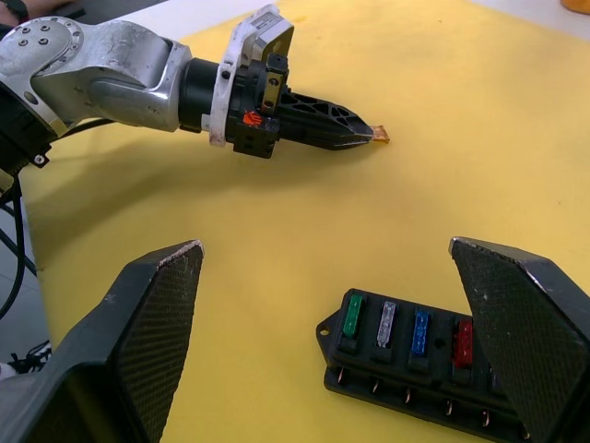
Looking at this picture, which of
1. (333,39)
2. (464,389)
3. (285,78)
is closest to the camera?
(464,389)

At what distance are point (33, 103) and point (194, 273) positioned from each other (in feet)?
0.695

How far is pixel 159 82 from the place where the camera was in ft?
0.763

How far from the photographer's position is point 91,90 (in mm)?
231

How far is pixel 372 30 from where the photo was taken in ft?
1.315

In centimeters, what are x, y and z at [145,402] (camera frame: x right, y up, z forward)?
(-2.7, -3.4, 6.4)

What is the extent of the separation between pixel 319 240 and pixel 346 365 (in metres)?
0.089

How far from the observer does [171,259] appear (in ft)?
0.256

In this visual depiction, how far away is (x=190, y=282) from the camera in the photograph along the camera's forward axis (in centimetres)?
9.1

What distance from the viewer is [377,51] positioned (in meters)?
0.372

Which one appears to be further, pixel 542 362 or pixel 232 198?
pixel 232 198

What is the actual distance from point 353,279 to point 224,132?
5.13 inches

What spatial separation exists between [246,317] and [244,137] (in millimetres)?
121

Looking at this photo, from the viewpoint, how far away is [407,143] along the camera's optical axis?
10.84 inches

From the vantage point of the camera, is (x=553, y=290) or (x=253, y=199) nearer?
(x=553, y=290)

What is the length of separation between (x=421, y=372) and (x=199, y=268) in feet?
0.330

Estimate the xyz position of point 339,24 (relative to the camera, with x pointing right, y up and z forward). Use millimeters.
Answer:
(52, 229, 420)

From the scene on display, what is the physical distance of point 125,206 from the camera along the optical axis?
0.871ft

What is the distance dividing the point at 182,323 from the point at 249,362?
0.364 ft

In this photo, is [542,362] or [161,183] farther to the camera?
[161,183]

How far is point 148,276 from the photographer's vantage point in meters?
0.070

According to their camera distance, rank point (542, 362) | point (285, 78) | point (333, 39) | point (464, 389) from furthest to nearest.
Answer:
point (333, 39), point (285, 78), point (464, 389), point (542, 362)

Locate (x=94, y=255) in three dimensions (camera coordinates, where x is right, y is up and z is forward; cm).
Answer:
(-13.7, -2.5, 24.1)
